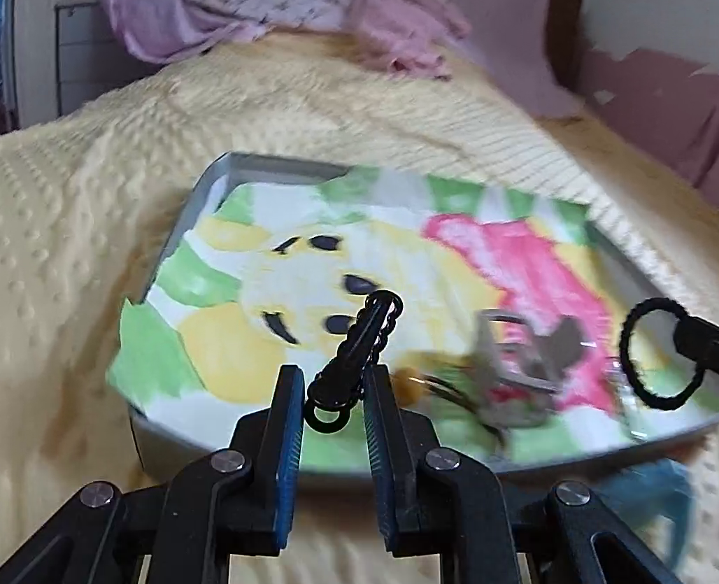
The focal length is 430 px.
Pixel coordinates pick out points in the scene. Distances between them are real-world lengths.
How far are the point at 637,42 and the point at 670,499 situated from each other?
1638mm

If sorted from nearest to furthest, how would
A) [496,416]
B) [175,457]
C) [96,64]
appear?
1. [175,457]
2. [496,416]
3. [96,64]

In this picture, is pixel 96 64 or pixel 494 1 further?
pixel 494 1

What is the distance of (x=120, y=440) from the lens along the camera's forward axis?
0.140 meters

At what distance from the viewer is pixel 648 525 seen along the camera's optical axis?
152 millimetres

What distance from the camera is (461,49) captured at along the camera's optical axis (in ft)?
3.598

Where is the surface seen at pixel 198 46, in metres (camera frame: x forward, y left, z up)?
(0.968, 0.427, 0.661)

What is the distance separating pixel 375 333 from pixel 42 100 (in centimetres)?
140.7

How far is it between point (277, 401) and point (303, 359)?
4.04 inches

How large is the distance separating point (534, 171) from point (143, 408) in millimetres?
561

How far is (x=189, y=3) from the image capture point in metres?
0.940

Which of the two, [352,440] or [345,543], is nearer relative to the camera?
[345,543]

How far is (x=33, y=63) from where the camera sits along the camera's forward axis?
852 mm

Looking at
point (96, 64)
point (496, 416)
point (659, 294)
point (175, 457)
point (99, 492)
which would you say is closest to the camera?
point (99, 492)

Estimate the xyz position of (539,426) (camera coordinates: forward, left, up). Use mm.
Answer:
(196, -91, -68)

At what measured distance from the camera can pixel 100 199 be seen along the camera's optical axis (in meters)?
0.255

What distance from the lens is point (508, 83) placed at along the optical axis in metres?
1.272

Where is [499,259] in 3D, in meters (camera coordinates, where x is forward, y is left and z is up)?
(0.326, -0.111, 0.024)

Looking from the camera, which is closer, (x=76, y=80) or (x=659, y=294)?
(x=659, y=294)

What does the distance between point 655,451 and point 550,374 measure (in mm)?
69

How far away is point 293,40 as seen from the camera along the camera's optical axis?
3.251 feet

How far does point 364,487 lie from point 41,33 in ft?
4.650

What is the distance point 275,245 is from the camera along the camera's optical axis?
0.272 meters
